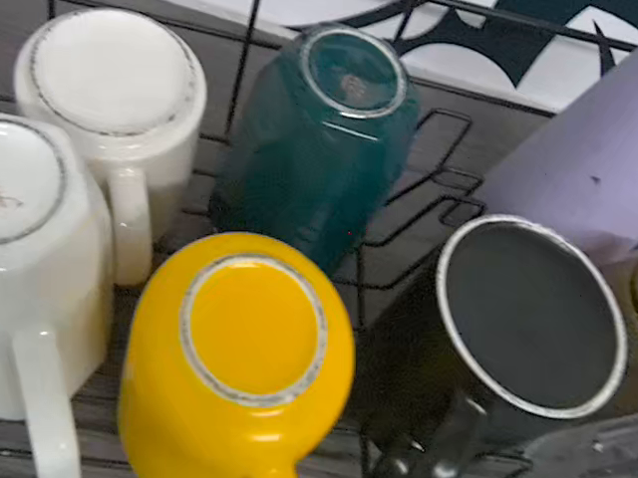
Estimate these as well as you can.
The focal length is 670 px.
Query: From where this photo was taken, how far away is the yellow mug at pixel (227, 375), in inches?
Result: About 8.4 inches from the camera.
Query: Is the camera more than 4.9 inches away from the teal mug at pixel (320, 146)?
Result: yep
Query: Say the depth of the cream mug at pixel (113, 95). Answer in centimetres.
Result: Maybe 26.5 centimetres.
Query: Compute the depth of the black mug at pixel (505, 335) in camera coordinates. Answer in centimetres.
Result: Estimated at 25.5 centimetres.
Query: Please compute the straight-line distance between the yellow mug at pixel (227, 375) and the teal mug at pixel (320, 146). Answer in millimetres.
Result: Straight line: 99 millimetres.
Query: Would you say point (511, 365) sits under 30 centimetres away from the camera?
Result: yep
